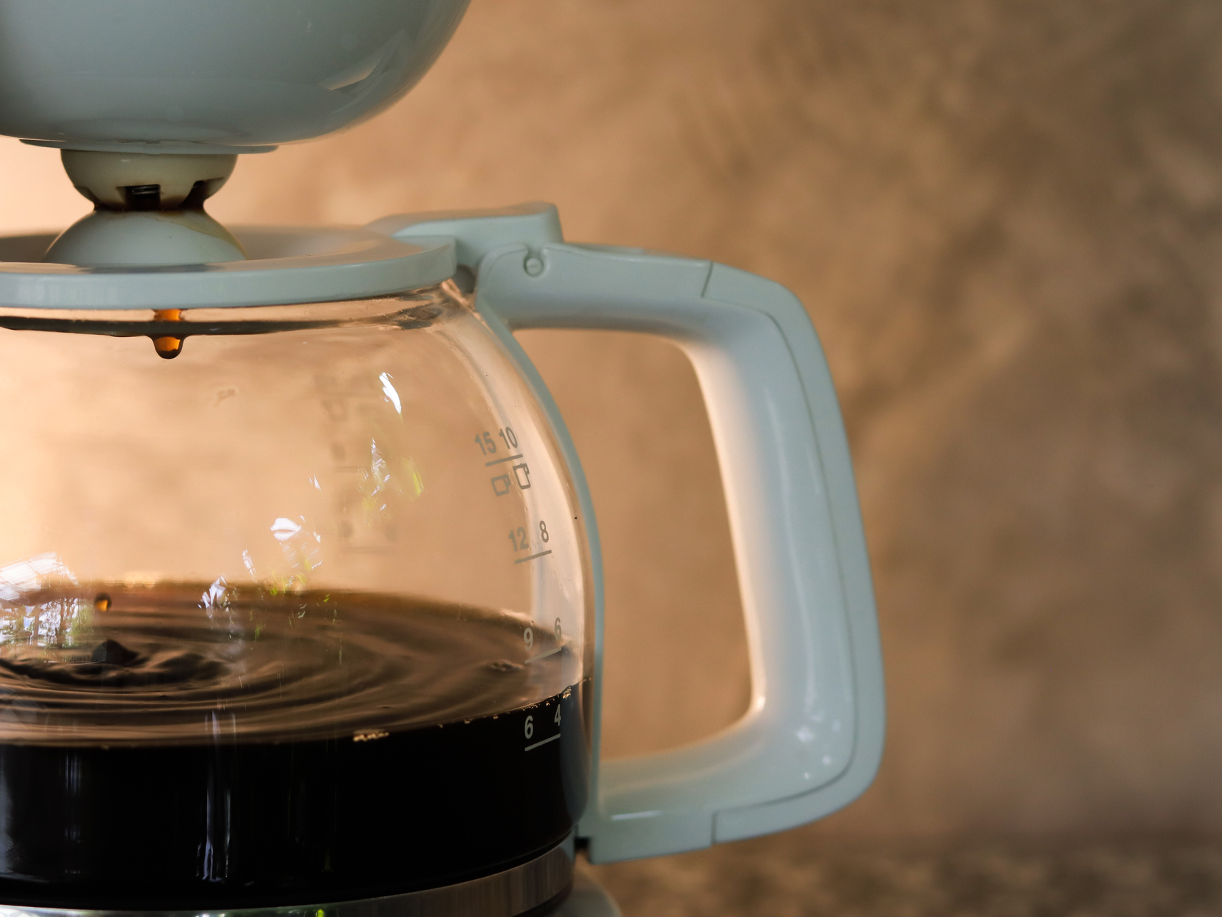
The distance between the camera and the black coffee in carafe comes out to 38.8 cm.
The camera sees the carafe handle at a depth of 49.5 cm.
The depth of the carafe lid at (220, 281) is 38.9 cm.
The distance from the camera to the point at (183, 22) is 36.8 cm.
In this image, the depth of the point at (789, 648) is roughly 49.7 cm.
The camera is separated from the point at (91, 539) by 39.8 cm.
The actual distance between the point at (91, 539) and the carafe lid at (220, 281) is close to 5.2 cm.
